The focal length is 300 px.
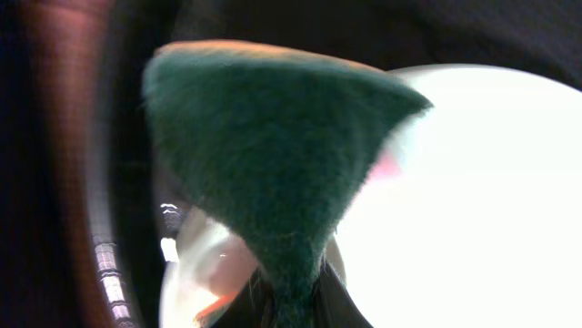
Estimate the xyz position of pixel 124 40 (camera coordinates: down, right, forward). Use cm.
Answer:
(-4.4, -6.0, 10.4)

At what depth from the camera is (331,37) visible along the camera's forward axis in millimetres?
102

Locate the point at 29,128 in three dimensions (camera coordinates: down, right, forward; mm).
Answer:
(-14, -101, 112)

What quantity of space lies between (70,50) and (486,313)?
0.196 metres

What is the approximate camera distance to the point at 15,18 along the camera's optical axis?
10.4cm

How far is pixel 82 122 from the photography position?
0.363 feet

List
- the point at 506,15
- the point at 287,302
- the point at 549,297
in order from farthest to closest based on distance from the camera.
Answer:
the point at 549,297
the point at 506,15
the point at 287,302

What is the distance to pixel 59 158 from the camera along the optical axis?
11.3 centimetres

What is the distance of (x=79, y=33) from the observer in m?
0.105

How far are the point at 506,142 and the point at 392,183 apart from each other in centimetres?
4.3

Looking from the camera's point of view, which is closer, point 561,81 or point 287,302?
point 287,302

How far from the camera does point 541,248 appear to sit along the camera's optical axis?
117mm

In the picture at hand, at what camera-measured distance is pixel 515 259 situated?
11.9 cm

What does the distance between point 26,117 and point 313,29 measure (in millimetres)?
112

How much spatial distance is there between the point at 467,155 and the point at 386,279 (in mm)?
59

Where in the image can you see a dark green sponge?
(272, 156)

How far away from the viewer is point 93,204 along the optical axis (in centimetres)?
11.7

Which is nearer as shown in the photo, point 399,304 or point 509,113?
point 509,113
